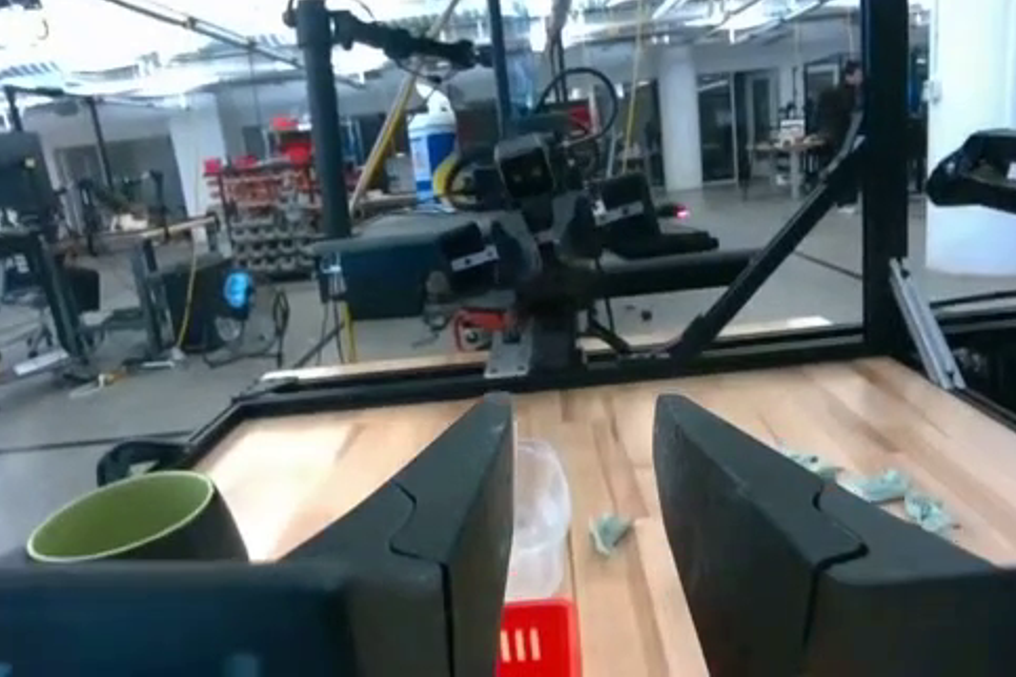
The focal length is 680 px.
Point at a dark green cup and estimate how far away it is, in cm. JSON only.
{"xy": [154, 518], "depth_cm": 35.2}
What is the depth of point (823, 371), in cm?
61.3
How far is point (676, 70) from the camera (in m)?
3.740
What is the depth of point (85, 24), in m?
3.713
